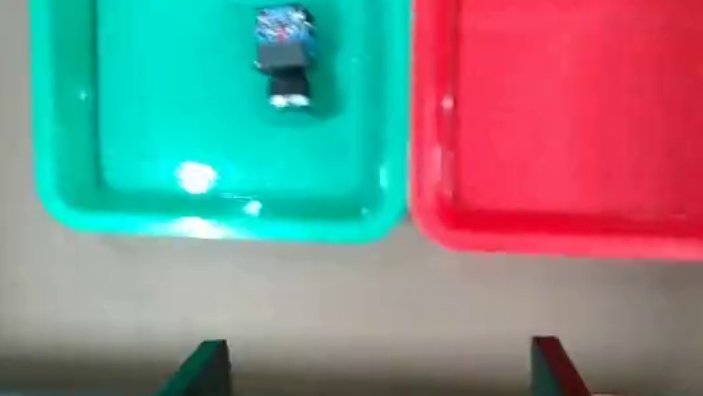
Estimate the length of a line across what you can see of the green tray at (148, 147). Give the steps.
Actual size ≈ 26.7 cm
Edge pixels: (30, 42), (409, 42)
Apparent size = 409 - 30 = 379 px
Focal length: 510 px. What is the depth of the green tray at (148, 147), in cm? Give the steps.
Depth = focal length * actual size / apparent size = 510 * 26.7 / 379 = 35.9 cm
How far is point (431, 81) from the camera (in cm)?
33.2
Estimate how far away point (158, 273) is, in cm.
38.4
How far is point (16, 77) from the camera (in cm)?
38.5
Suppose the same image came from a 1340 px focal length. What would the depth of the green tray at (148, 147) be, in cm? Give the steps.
Depth = focal length * actual size / apparent size = 1340 * 26.7 / 379 = 94.4 cm
